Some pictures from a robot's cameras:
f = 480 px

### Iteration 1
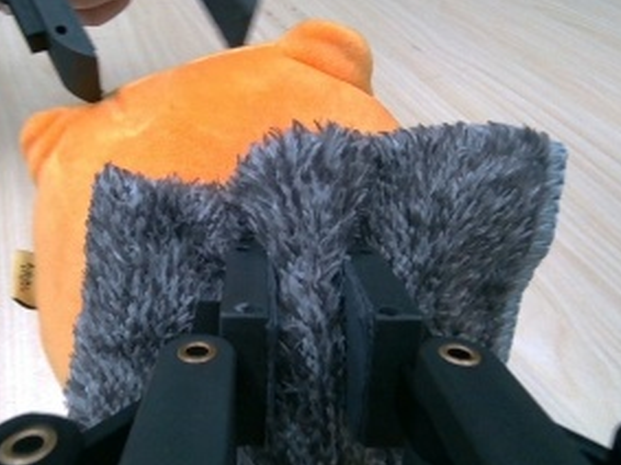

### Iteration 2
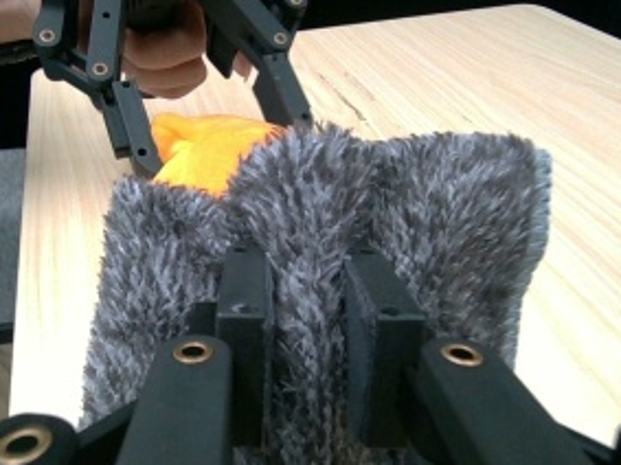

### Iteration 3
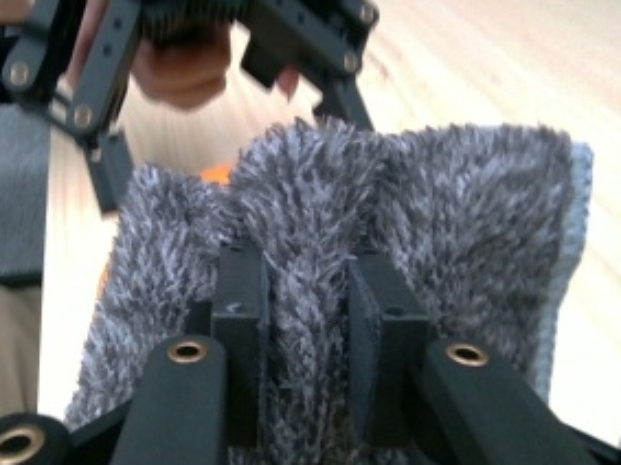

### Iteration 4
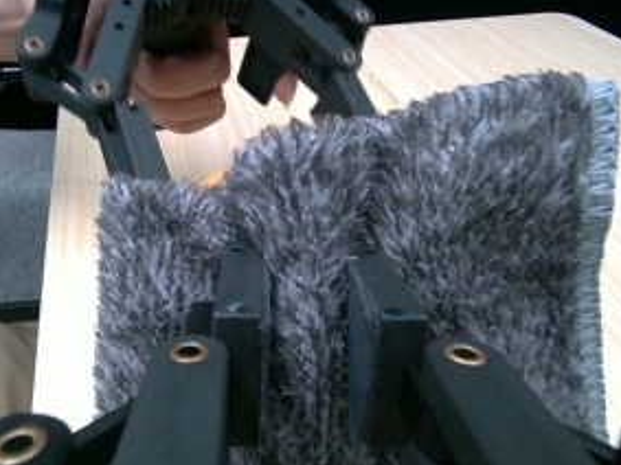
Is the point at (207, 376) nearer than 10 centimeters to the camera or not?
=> Yes
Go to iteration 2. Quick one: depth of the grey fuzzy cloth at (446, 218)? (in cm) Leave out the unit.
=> 9.6
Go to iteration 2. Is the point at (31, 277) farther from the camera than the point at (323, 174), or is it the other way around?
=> point at (31, 277)
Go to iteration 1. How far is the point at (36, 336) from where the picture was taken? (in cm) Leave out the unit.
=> 19.5
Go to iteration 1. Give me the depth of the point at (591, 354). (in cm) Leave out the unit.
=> 21.1
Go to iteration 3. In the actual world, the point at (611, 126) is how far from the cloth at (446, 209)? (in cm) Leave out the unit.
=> 33.7
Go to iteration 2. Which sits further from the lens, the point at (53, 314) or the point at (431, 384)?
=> point at (53, 314)
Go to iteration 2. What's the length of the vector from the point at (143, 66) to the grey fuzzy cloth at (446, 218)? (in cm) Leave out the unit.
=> 19.3
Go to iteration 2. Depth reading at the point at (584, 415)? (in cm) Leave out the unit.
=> 21.8
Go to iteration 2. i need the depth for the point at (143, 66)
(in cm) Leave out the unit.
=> 23.2
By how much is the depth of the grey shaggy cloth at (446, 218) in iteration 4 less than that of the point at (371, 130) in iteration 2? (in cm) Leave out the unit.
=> 29.5
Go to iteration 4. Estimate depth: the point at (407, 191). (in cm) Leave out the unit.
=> 9.1
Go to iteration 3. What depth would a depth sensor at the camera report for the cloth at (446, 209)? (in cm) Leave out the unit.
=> 9.1
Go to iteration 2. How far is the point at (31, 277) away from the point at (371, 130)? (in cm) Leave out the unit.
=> 26.7
